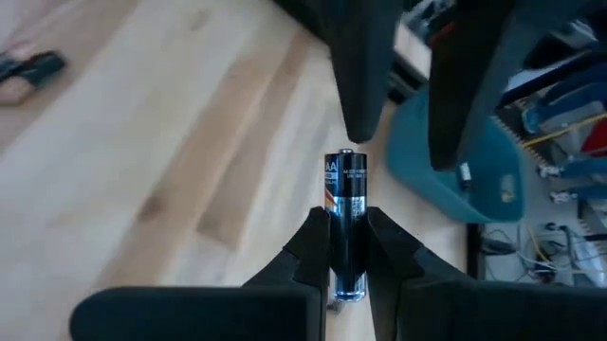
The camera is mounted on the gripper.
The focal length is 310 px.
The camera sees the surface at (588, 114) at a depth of three hundred twelve centimetres.
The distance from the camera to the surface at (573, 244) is two hundred forty-eight centimetres.
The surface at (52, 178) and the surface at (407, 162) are thirty-three centimetres apart.
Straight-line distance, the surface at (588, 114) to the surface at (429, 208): three hundred eighty-eight centimetres.
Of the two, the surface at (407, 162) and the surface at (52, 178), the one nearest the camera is the surface at (52, 178).
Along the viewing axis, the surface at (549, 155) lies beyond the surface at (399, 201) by two hundred seventy-seven centimetres.
